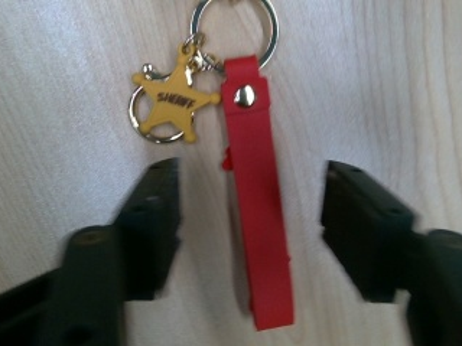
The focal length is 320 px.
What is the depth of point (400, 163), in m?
0.130
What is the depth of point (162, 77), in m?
0.111
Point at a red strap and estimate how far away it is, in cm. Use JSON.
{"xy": [250, 154], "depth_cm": 11.6}
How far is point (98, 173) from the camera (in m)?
0.121
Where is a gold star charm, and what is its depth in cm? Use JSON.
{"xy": [178, 100], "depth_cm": 11.1}
